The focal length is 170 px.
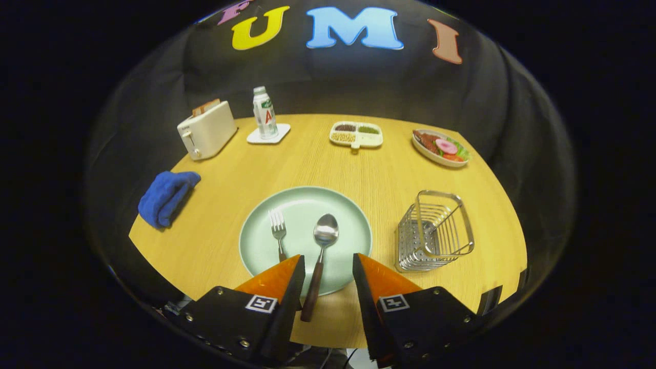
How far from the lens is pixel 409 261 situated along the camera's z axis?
7.82 inches

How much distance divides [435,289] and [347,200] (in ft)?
0.73

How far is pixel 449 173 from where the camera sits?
0.36 metres

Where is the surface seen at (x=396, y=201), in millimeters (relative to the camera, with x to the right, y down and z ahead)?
(124, 22, 304)

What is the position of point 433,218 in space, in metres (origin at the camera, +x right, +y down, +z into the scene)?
(0.188, 0.057, 0.268)

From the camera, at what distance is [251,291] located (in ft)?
0.25

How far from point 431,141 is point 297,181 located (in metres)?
0.44

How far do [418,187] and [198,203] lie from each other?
1.628ft

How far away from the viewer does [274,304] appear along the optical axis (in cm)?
6.3

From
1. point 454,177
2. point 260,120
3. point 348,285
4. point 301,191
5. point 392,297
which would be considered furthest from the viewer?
point 260,120

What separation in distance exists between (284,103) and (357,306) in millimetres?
783

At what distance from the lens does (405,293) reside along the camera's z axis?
0.228 ft

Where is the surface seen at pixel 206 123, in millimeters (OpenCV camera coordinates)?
(-381, -235, 362)

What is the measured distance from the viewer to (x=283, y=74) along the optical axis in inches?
19.17

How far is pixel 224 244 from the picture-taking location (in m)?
0.23

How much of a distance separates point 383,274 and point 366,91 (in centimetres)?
66.4

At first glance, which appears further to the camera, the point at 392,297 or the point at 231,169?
the point at 231,169

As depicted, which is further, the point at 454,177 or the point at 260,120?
the point at 260,120

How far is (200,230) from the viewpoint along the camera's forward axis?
0.800 feet

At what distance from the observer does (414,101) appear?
513 mm

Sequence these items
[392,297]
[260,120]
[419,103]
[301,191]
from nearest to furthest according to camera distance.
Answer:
[392,297], [301,191], [260,120], [419,103]

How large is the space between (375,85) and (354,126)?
0.22 metres

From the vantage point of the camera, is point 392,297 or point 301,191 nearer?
point 392,297
